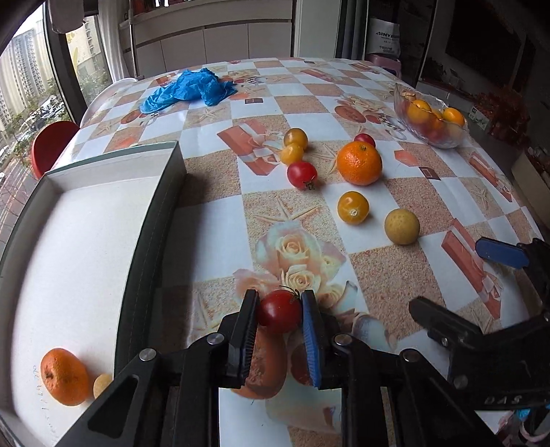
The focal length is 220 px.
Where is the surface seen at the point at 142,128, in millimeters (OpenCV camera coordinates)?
(-190, -139, 262)

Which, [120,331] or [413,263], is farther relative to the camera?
[413,263]

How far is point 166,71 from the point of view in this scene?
1.158m

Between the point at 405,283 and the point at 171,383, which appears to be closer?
the point at 171,383

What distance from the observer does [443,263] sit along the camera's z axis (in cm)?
14.0

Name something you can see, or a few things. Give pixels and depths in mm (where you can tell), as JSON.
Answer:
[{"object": "dimpled orange mandarin", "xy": [64, 377]}, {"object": "small pale round fruit", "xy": [102, 385]}, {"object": "small glossy red tomato", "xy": [280, 311], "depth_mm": 105}]

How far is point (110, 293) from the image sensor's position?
12.1cm

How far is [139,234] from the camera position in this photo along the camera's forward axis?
11.2 centimetres

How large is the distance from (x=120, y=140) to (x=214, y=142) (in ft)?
0.528

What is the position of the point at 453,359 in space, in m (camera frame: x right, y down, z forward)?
(0.088, 0.064, 0.068)

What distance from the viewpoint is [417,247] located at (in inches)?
5.84

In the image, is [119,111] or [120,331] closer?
[120,331]

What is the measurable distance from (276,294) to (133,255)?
0.266ft

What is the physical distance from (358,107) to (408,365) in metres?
0.333

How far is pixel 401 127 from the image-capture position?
26.6 cm

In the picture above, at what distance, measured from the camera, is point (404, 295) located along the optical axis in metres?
0.127

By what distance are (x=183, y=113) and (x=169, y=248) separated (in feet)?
0.739

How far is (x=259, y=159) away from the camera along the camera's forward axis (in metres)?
0.203
